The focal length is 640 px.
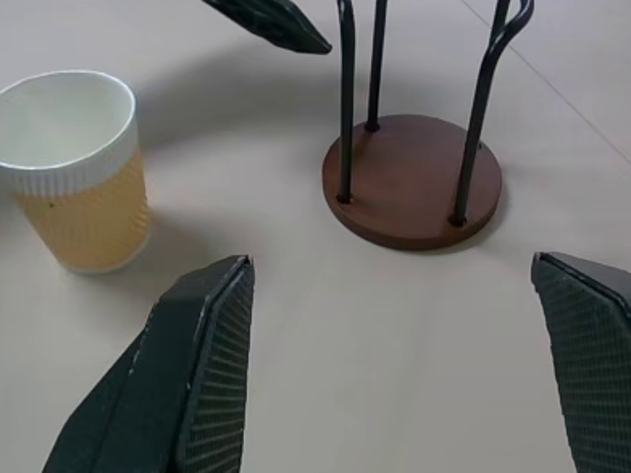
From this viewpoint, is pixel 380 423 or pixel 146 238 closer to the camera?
pixel 380 423

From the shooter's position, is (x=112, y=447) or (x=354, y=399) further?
(x=354, y=399)

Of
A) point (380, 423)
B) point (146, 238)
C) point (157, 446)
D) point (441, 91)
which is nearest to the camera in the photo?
point (157, 446)

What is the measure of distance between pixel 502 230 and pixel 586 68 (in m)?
0.176

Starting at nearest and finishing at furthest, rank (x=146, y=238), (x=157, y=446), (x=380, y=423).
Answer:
1. (x=157, y=446)
2. (x=380, y=423)
3. (x=146, y=238)

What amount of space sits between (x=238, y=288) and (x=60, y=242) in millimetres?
254

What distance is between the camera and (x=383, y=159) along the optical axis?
379 mm

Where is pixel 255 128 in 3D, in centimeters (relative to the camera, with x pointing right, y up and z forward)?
(-3.7, 6.9, 40.8)

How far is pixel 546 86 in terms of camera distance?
0.436m

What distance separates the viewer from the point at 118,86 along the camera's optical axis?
0.302m

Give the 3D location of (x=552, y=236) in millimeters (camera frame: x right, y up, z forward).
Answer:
(132, 0, 350)

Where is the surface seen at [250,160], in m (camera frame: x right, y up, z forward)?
(-0.039, 0.046, 0.390)

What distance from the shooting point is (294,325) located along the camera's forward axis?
1.037ft

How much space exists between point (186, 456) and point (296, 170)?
328 mm

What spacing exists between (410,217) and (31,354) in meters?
0.204

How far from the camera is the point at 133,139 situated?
0.292 metres

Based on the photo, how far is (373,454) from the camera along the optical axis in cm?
27.0

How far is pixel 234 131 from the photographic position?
406 mm

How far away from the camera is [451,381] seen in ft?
0.966

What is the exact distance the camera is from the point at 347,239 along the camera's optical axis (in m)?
0.351

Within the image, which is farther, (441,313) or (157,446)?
(441,313)

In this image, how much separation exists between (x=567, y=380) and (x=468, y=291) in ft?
0.785

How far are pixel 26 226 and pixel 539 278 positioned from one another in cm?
32.5
